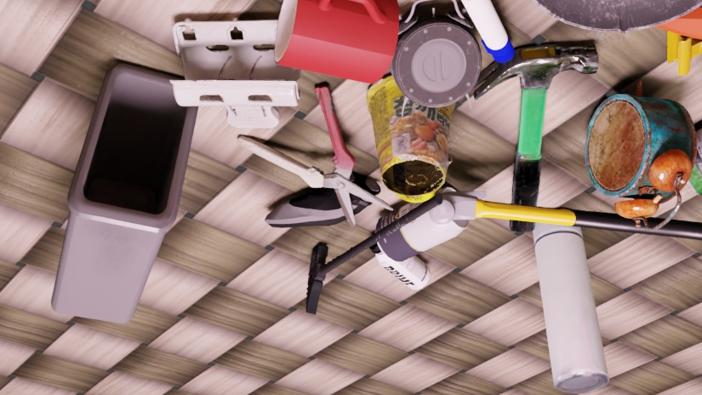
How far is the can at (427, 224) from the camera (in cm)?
100.3
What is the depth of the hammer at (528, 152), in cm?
92.8
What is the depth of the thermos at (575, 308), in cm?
99.3
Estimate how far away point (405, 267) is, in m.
1.07
